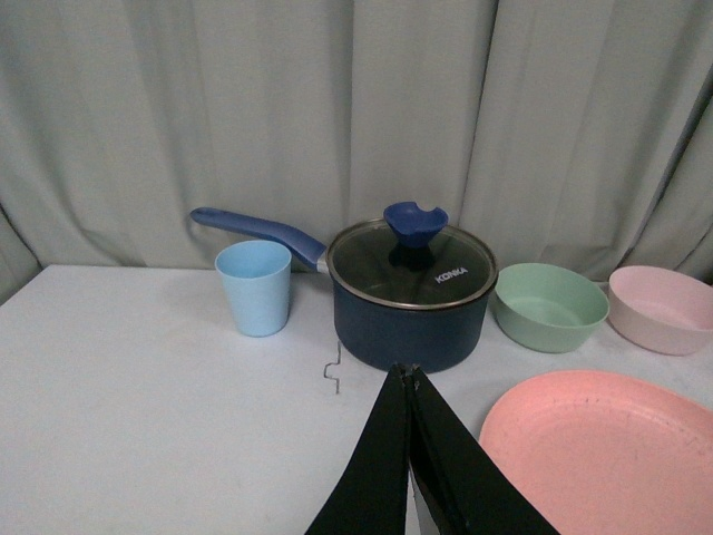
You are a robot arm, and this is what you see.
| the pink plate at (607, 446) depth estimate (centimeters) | 36 |
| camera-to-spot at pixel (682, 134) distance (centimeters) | 47 |
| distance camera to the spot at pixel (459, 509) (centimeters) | 6 |
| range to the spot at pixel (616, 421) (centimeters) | 38 |
